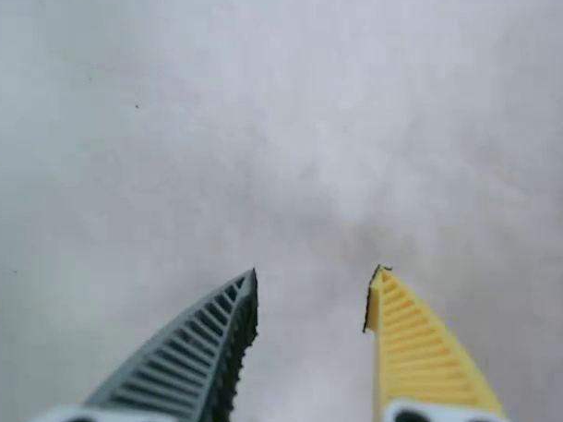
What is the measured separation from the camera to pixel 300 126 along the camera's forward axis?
0.145 meters

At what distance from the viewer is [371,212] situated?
0.144m

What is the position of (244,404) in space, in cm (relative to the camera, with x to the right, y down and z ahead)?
(-1.3, 6.9, 14.9)

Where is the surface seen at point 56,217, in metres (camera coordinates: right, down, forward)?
(-0.081, 0.002, 0.152)

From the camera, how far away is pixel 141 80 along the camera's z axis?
14.9 cm

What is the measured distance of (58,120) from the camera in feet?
0.496

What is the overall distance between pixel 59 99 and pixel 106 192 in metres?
0.038

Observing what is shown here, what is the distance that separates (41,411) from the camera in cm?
15.2

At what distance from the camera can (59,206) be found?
0.497 ft

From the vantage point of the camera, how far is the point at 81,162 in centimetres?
15.1

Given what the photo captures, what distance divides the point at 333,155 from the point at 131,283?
0.280 feet

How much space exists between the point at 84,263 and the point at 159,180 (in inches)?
1.60

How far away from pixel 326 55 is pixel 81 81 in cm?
8.8

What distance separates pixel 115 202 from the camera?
0.493ft

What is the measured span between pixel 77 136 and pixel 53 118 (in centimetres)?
1.1

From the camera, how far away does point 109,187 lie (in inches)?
5.91

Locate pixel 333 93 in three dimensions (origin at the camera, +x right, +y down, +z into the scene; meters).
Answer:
(0.018, -0.041, 0.144)

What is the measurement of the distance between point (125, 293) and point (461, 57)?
14.2cm
